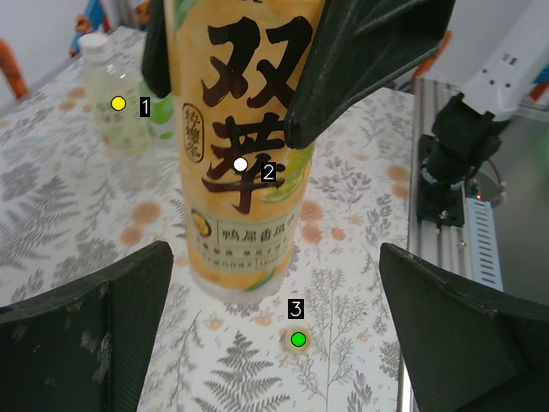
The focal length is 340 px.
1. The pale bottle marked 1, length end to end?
15.0cm
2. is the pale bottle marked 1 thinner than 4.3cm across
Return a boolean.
false
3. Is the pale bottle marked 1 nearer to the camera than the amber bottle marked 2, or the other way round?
the amber bottle
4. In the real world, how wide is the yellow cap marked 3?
3.1cm
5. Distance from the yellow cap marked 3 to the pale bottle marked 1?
34.4cm
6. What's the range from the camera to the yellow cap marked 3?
39.1cm
